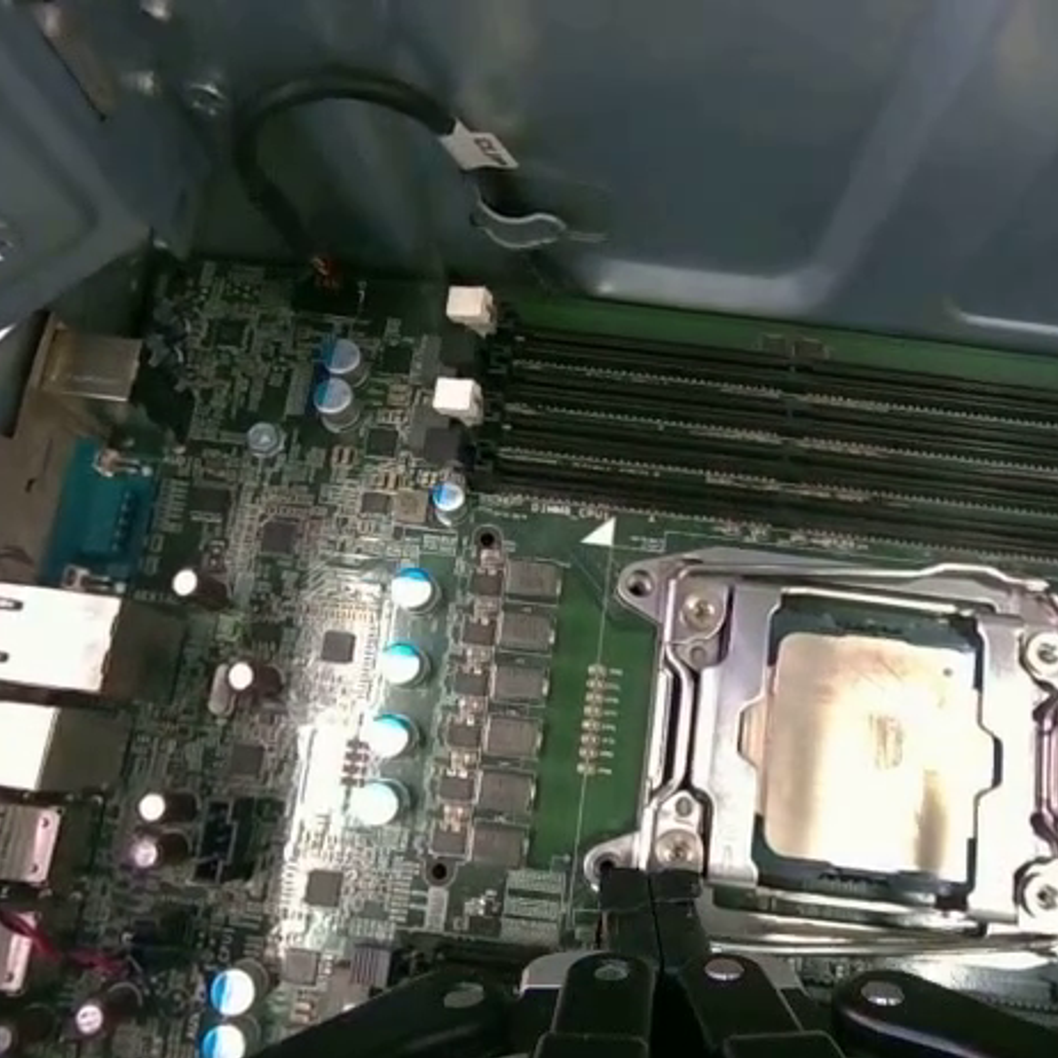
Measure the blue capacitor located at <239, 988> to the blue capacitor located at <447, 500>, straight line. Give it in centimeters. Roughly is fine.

10

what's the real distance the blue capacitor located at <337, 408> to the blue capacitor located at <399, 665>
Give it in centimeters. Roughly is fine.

5

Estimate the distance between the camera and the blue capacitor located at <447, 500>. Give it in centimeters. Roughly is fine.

18

